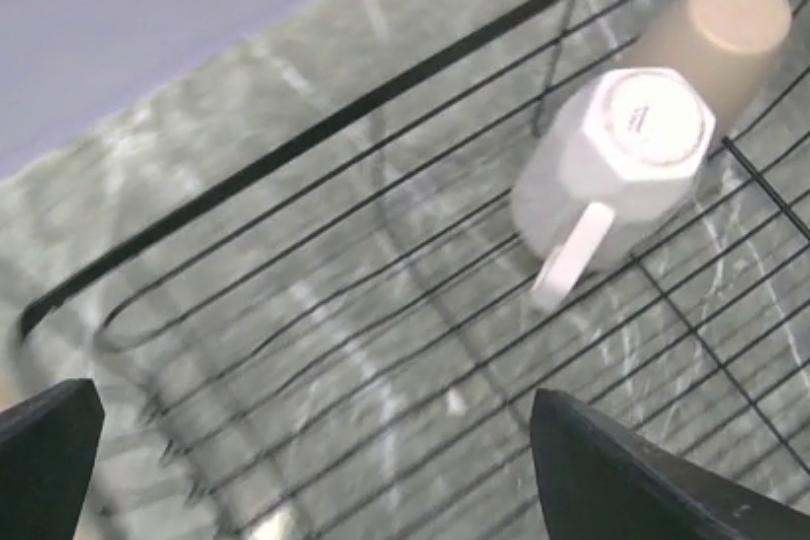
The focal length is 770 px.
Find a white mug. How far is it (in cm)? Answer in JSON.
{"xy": [619, 156], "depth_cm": 35.6}
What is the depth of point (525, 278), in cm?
47.6
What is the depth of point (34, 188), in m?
0.505
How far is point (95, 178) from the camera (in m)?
0.506
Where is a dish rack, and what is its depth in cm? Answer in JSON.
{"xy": [318, 353], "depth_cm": 47.2}
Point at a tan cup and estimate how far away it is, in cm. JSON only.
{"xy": [722, 34], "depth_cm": 37.9}
